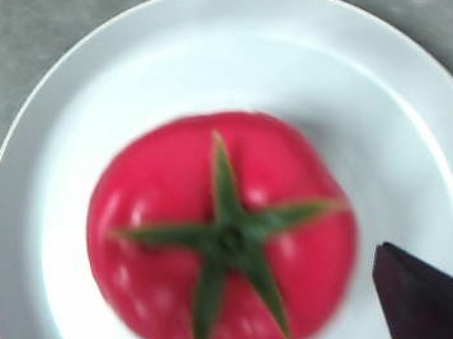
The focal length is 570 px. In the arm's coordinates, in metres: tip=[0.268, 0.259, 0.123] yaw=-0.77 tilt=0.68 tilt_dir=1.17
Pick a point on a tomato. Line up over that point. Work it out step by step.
Tomato: at (222, 234)
Where the gripper would land: (195, 265)
Offset right in the image ≈ 0.008 m
Offset up in the image ≈ 0.008 m
Image right, in the arm's axes = (cos(yaw), sin(yaw)) = (cos(-0.77), sin(-0.77)) = (0.718, -0.696)
Image up, in the arm's axes = (-sin(yaw), cos(yaw)) = (0.696, 0.718)
Move = offset right × image right + offset up × image up = 0.008 × (0.718, -0.696) + 0.008 × (0.696, 0.718) = (0.011, 0.000) m
Goal = tip + move = (0.268, 0.259) + (0.011, 0.000) = (0.279, 0.259) m
Distance to move = √(0.011² + 0.000²) = 0.011 m
Lined up before the move (within 0.02 m)? 0.011 < 0.02, so yes
